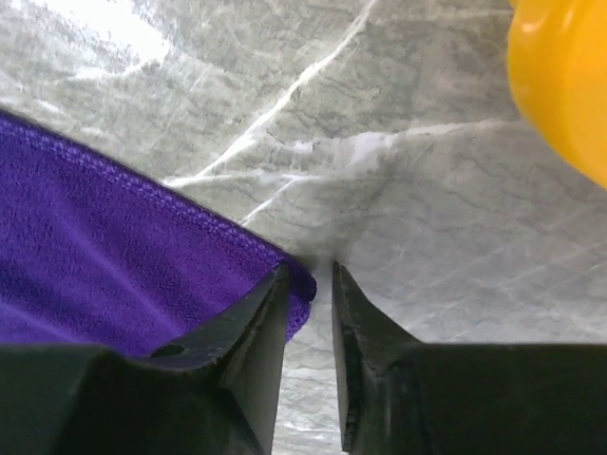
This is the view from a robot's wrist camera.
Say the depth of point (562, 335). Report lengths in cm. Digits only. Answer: 16.7
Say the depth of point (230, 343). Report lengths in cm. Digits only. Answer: 8.1
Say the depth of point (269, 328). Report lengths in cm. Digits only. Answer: 11.2
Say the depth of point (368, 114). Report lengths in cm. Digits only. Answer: 11.4
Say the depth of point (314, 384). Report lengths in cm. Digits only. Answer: 19.6
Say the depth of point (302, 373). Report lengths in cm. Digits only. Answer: 19.0
